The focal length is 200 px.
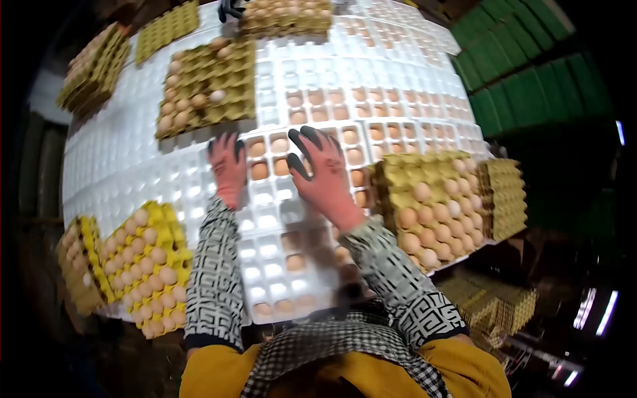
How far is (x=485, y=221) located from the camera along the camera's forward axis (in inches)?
22.19

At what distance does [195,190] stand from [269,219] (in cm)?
20.3

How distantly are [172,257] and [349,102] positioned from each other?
58.6 centimetres

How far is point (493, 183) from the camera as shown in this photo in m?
0.519

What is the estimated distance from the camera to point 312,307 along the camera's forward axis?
0.474 m

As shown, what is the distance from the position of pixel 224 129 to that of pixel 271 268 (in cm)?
38.2

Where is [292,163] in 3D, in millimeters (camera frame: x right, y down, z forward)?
(-43, -64, 306)

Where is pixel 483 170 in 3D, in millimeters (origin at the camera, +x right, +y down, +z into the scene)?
(581, -121, 543)

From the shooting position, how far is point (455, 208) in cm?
40.5

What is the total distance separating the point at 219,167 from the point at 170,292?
307mm

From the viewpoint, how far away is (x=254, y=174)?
0.482 meters

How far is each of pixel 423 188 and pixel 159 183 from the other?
663mm

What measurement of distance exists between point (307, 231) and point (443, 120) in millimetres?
582

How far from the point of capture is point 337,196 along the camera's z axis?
0.285 meters

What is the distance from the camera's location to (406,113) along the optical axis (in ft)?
1.774

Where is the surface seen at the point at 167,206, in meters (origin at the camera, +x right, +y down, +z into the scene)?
(-0.373, 0.005, 0.391)

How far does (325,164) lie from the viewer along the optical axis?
281mm

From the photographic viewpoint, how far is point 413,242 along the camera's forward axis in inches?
14.94
